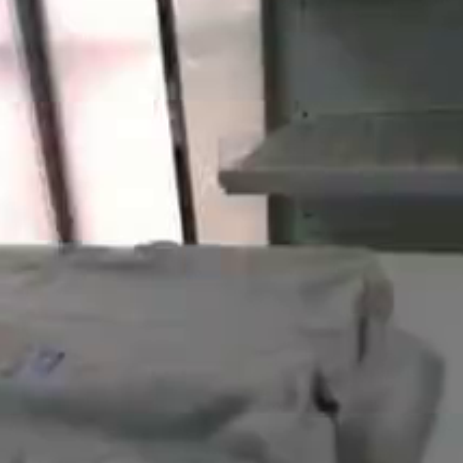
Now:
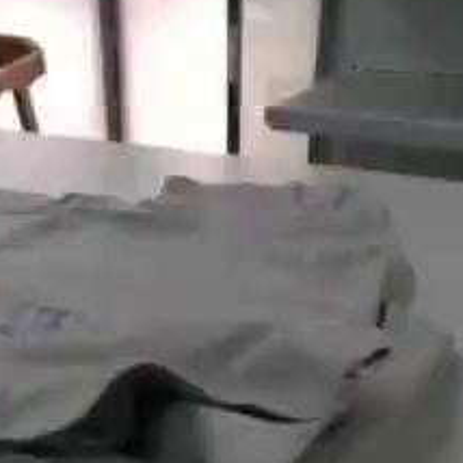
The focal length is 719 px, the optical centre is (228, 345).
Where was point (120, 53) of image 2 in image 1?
[56, 124]
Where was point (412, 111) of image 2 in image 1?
[377, 158]
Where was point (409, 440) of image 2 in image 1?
out of view
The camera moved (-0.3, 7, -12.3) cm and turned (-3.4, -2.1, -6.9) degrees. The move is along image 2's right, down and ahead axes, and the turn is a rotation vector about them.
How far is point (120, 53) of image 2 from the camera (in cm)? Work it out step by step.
Same point in image 1: (56, 124)
Lens distortion: small
Without the rotation = (56, 124) rotated by (3.4, 2.1, 6.9) degrees = (111, 60)
Parallax in x = 111 - 120 = -9 px, too small to triangulate
Depth ≈ 195.3 cm
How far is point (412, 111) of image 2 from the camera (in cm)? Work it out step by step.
Same point in image 1: (377, 158)
Lens distortion: small
Without the rotation = (377, 158) rotated by (3.4, 2.1, 6.9) degrees = (432, 131)
Parallax in x = 432 - 412 = 20 px
Pixels from centre = 432 - 228 = 204 px
Depth = (focal length · move right - pixels from centre · move ahead) / parallax = (719 · (-0.3) - 204 · (-12.3)) / 20 = (-215.7 - (-2509.2)) / 20 = 2293.5 / 20 = 114.7 cm
